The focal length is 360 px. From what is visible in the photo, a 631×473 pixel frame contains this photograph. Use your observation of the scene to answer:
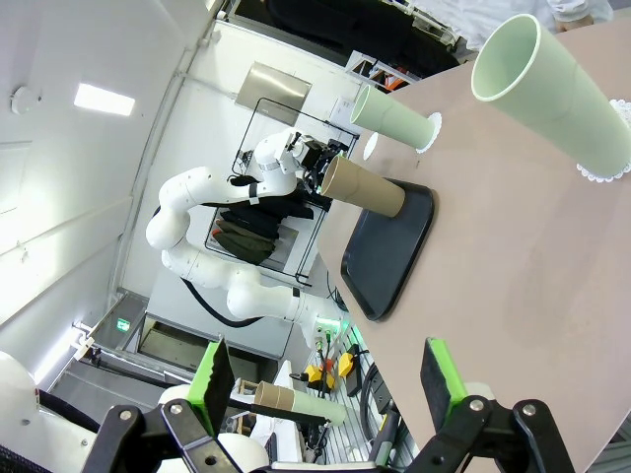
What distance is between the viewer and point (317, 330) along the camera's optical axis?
3.741 ft

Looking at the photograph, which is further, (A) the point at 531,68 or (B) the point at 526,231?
(B) the point at 526,231

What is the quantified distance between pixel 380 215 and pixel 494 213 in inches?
15.15

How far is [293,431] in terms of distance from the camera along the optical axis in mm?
1015

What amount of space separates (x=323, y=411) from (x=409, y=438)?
0.317 m

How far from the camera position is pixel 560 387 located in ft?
0.807

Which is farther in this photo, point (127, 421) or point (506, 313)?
point (506, 313)

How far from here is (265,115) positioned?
4.267 meters

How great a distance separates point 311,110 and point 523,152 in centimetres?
422.3

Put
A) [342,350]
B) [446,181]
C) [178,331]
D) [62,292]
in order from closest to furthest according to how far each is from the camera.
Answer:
1. [446,181]
2. [342,350]
3. [62,292]
4. [178,331]

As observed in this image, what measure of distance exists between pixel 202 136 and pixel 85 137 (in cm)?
198.2

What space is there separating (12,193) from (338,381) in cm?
221.4

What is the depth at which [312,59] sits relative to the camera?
13.656 feet

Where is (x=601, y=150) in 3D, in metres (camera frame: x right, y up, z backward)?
(0.246, 0.083, -0.233)

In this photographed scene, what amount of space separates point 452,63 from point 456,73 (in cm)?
210.3

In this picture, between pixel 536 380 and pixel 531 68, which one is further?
pixel 536 380

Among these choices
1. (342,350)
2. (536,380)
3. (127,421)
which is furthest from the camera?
(342,350)

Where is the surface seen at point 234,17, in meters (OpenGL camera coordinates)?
(-1.114, 3.011, -3.954)

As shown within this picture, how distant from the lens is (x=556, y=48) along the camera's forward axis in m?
0.189

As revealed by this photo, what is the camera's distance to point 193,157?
4.293 meters

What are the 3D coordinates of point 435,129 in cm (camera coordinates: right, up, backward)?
(23.5, 23.4, -67.1)

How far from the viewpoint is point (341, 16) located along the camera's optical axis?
2.041 metres

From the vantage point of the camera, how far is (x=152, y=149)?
13.071 feet
